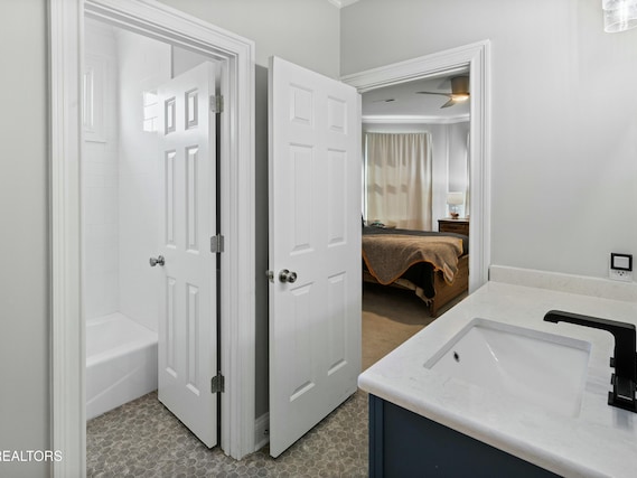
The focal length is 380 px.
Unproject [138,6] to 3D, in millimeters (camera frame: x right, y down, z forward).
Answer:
(-654, -846, 1379)

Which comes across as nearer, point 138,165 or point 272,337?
point 272,337

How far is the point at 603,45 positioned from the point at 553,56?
7.0 inches

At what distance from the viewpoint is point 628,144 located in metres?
1.51

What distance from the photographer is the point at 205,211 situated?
1904 millimetres

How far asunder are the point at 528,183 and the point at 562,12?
0.73m

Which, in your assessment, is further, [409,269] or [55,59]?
[409,269]

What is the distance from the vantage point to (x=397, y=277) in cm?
430

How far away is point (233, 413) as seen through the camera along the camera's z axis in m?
1.90

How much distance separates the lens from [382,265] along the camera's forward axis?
443 centimetres

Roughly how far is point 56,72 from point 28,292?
2.29 ft

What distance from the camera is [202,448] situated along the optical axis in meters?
1.96

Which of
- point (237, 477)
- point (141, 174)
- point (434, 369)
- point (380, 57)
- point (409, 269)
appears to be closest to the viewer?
point (434, 369)

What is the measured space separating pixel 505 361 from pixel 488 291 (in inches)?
20.1

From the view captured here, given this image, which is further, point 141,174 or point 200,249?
point 141,174

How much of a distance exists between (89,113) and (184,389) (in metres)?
2.25

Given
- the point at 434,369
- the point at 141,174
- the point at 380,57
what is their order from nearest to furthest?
the point at 434,369 → the point at 380,57 → the point at 141,174

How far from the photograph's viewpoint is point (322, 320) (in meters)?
2.13

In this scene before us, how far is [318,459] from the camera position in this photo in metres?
1.88

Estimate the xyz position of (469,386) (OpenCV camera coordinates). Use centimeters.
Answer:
(35, 34, 87)

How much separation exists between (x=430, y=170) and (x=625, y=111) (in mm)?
6180

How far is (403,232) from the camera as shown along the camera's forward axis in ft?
18.5

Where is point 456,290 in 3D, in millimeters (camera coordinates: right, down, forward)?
(1649, 616, 4540)
